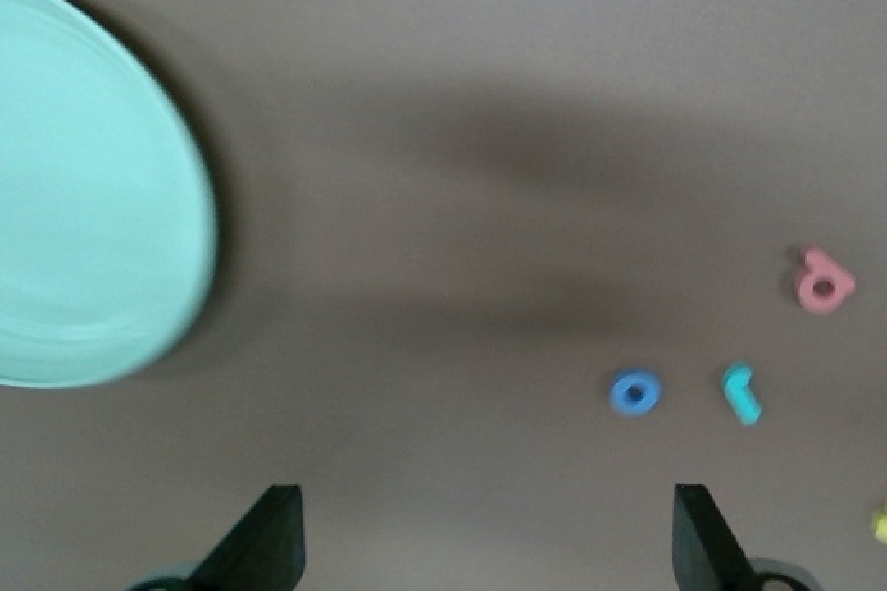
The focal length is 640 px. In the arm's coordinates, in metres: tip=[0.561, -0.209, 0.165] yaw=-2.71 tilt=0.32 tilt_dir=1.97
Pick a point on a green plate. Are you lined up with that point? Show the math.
Green plate: at (107, 202)
Spot straight below the gripper: (510, 251)
Offset right in the picture ≈ -0.193 m
Offset up in the picture ≈ 0.031 m
Picture right, in the arm's axes = (cos(yaw), sin(yaw)) = (cos(-2.71), sin(-2.71)) = (-0.908, -0.418)
Picture up, in the arm's axes = (-sin(yaw), cos(yaw)) = (0.418, -0.908)
Move = offset right × picture right + offset up × picture up = -0.193 × (-0.908, -0.418) + 0.031 × (0.418, -0.908) = (0.188, 0.053) m
Target = tip + move = (0.561, -0.209) + (0.188, 0.053) = (0.749, -0.156) m
Distance to move = √(0.188² + 0.053²) = 0.195 m
Lined up (within 0.02 m)? 0.195 ≥ 0.02, so no
